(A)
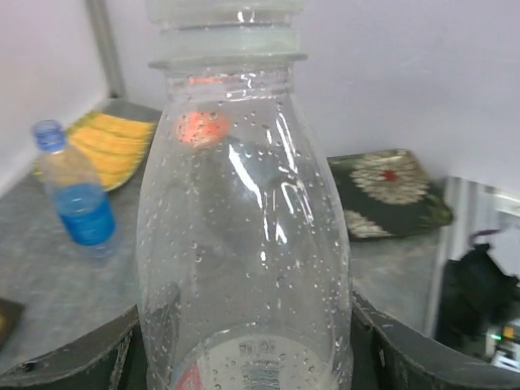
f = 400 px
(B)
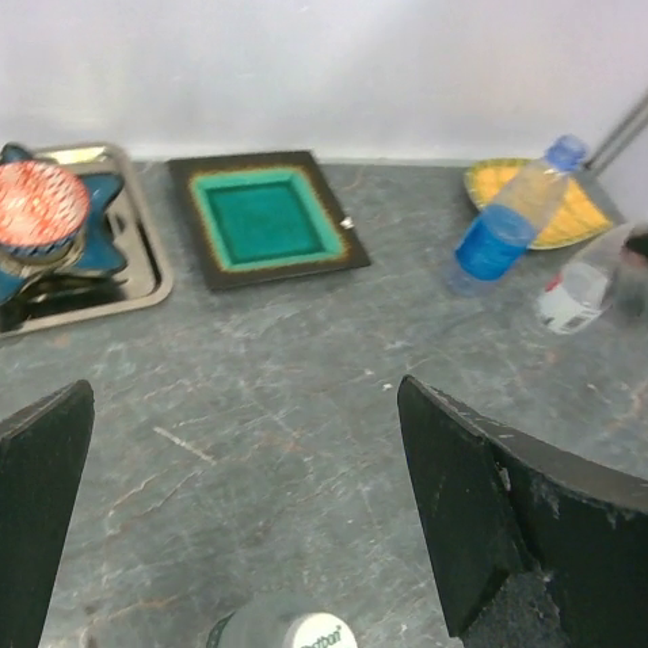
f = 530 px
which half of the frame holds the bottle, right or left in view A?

left

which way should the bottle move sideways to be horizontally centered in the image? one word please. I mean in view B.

left

